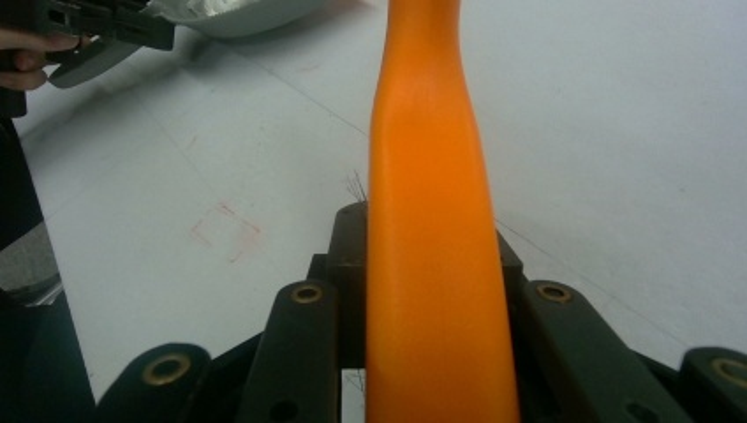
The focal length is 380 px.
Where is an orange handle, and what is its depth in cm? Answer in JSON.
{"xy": [439, 360], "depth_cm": 6.4}
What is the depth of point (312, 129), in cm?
25.2
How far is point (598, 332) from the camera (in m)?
0.062
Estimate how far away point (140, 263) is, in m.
0.231
